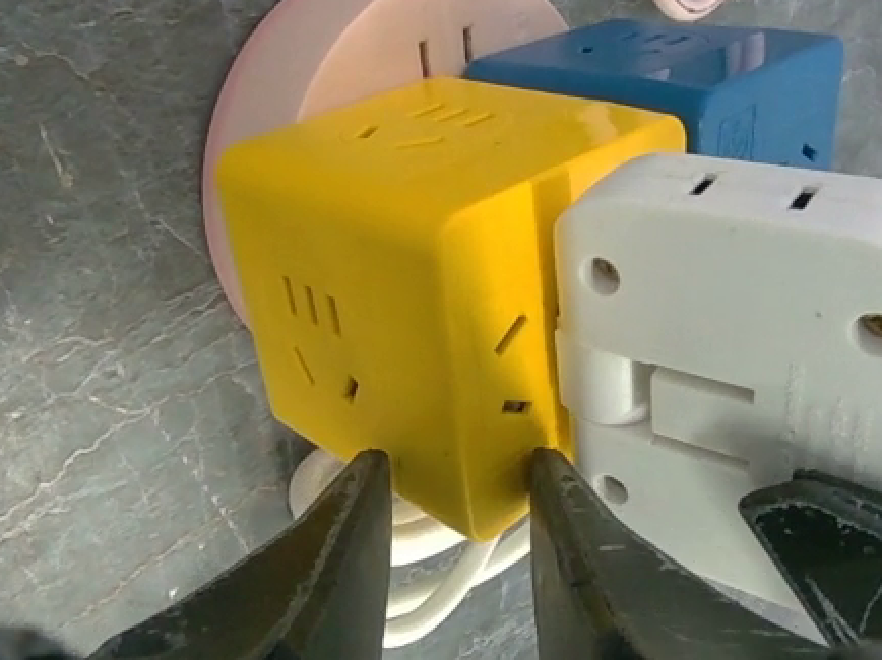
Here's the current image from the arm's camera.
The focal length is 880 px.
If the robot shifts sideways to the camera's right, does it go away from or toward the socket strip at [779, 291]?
toward
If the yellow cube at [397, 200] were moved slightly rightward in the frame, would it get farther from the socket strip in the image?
no
